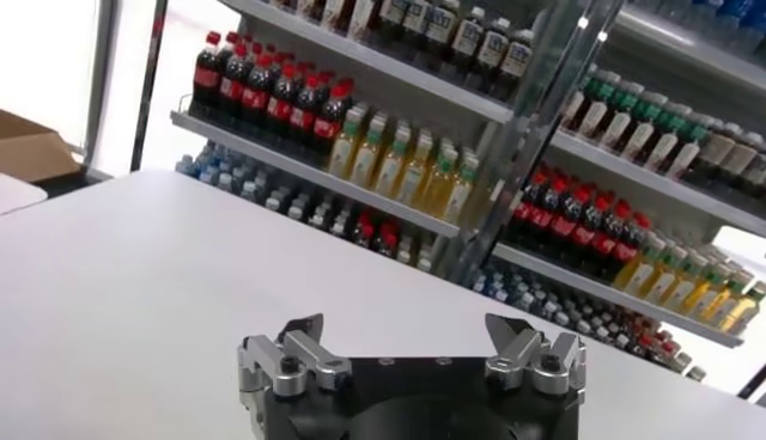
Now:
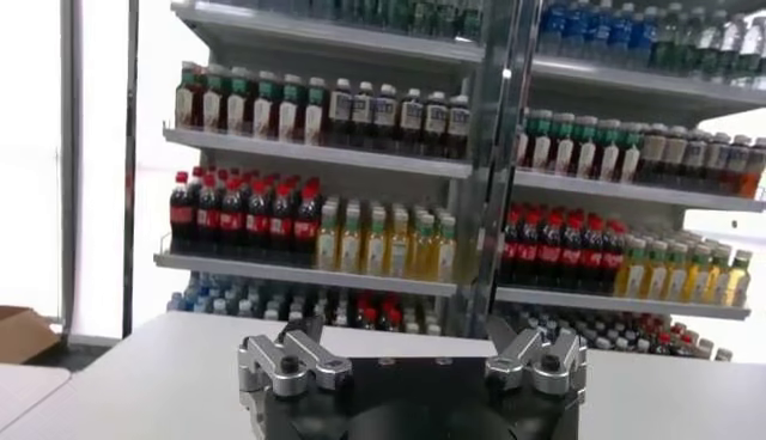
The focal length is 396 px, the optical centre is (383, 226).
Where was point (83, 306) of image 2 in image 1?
[103, 144]
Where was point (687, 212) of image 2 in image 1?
[724, 228]
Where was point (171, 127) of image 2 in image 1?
out of view
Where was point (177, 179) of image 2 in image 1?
[208, 39]
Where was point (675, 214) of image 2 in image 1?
[710, 226]
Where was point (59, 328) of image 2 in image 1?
[80, 158]
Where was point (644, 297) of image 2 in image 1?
[642, 297]
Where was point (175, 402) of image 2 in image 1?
[135, 250]
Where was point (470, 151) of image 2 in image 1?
[519, 96]
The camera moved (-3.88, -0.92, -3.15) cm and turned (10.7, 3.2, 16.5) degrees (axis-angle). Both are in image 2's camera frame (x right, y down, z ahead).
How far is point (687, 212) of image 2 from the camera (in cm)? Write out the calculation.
In image 1: (724, 228)
Lens distortion: small
Corrected for the turn = (724, 228) rotated by (-10.7, -3.2, -16.5) degrees = (684, 210)
Shift in x = 684 - 687 = -3 px, too small to triangulate
Depth by eye ~ 158.9 cm
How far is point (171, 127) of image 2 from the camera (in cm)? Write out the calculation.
In image 1: out of view, so can't triangulate
Depth by eye ~ 113.1 cm
